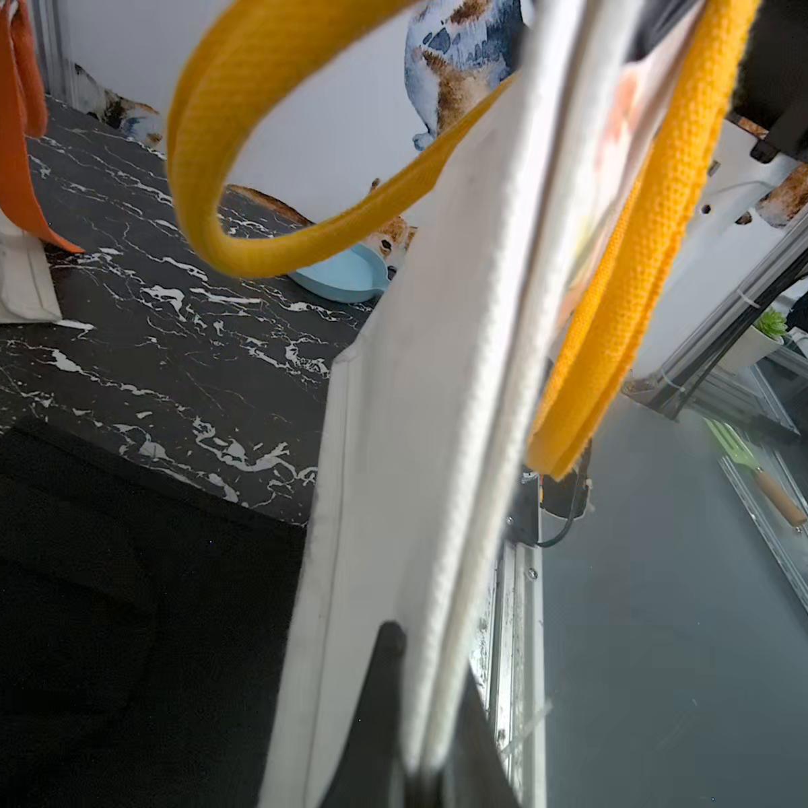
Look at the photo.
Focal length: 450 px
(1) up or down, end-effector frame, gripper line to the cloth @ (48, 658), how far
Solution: Down by 5.8 in.
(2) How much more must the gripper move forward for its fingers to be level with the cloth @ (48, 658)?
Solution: 3.9 in.
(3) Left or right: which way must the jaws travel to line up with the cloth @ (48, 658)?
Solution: Left.
